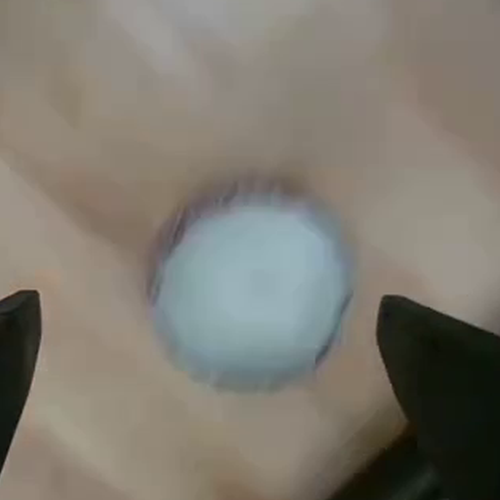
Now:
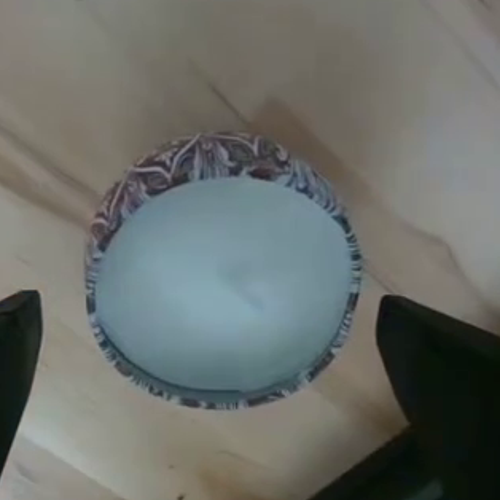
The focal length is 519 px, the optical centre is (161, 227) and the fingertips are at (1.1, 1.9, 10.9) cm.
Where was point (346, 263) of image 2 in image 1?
[338, 270]
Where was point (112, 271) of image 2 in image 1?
[171, 277]
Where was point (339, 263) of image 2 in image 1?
[333, 270]
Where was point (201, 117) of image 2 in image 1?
[235, 169]
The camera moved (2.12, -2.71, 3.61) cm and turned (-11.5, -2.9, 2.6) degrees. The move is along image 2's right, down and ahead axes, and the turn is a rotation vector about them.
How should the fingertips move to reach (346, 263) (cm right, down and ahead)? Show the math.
In image 1: (338, 270)
Lens distortion: small
Without the rotation = (338, 270) rotated by (11.5, 2.9, -2.6) degrees = (368, 156)
Parallax in y = 156 - 263 = -107 px
Pixels from centre = 156 - 227 = -71 px
Depth = (focal length * move down - pixels from centre * move ahead) / parallax = (519 * (-2.71) - (-71) * 3.61) / (-107) = (-1406.49 - (-256.31)) / (-107) = -1150.18 / (-107) = 10.7 cm
Right of the camera = (x - centre x) * depth / focal length = (346 - 161) * 10.7 / 519 = 3.8 cm
Down from the camera = (y - centre y) * depth / focal length = (263 - 227) * 10.7 / 519 = 0.7 cm
From the fingertips = (right, down, depth) - fingertips = (3.8, 0.7, 10.7) - (1.1, 1.9, 10.9) = (2.7, -1.2, -0.2) cm
Between the fingers? maybe
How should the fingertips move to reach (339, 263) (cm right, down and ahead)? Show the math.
In image 1: (333, 270)
Lens distortion: small
Without the rotation = (333, 270) rotated by (11.5, 2.9, -2.6) degrees = (363, 157)
Parallax in y = 157 - 263 = -106 px
Pixels from centre = 157 - 227 = -70 px
Depth = (focal length * move down - pixels from centre * move ahead) / parallax = (519 * (-2.71) - (-70) * 3.61) / (-106) = (-1406.49 - (-252.7)) / (-106) = -1153.79 / (-106) = 10.9 cm
Right of the camera = (x - centre x) * depth / focal length = (339 - 161) * 10.9 / 519 = 3.7 cm
Down from the camera = (y - centre y) * depth / focal length = (263 - 227) * 10.9 / 519 = 0.8 cm
From the fingertips = (right, down, depth) - fingertips = (3.7, 0.8, 10.9) - (1.1, 1.9, 10.9) = (2.6, -1.1, 0.0) cm
Between the fingers? maybe
